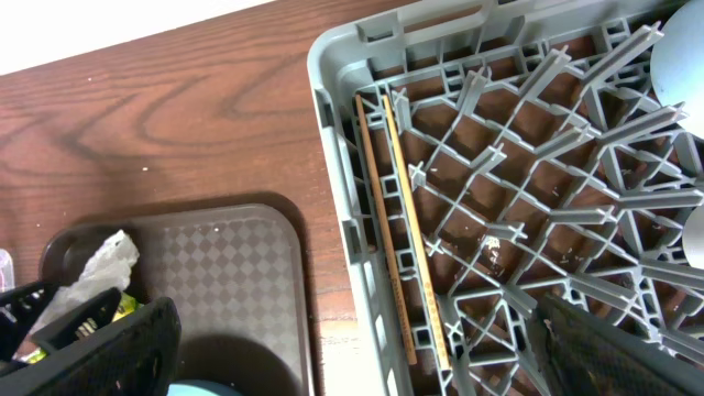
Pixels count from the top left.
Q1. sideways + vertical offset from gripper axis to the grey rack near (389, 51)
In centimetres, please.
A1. right 3.1 cm / up 5.9 cm

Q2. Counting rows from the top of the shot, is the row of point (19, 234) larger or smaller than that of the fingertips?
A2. smaller

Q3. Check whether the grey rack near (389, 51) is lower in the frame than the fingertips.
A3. no

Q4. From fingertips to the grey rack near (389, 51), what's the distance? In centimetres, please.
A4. 24.2 cm

